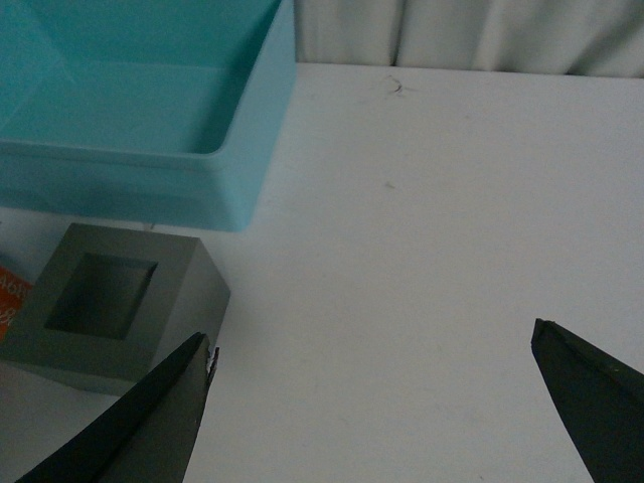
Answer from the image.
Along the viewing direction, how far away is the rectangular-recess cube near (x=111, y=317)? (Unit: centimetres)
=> 23.2 cm.
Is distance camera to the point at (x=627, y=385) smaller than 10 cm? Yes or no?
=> Yes.
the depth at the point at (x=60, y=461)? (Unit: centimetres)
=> 6.2 cm.
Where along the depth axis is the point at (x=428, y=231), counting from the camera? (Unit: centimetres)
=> 34.2 cm.
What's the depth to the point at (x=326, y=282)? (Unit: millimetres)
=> 320 mm.
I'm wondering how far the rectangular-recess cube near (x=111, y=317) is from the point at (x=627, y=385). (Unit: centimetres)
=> 24.0 cm.
